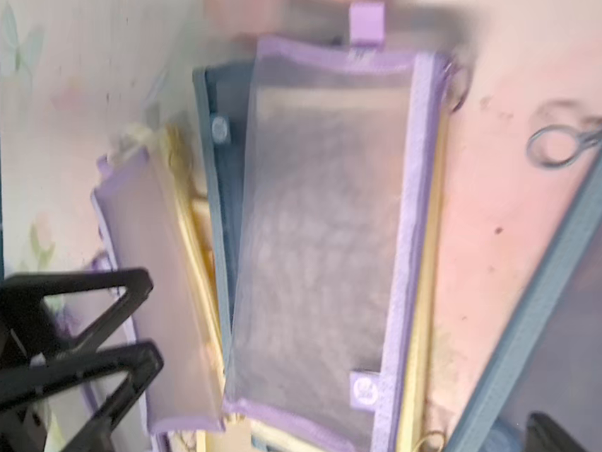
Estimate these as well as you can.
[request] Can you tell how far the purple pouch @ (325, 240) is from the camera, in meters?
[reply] 0.295 meters.
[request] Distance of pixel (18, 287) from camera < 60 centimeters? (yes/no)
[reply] Yes.
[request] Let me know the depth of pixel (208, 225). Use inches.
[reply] 15.1 inches.
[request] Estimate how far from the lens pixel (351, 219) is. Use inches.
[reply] 11.1 inches.
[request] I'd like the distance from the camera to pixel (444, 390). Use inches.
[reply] 11.5 inches.
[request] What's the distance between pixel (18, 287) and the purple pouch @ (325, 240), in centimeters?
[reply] 16.9 centimeters.
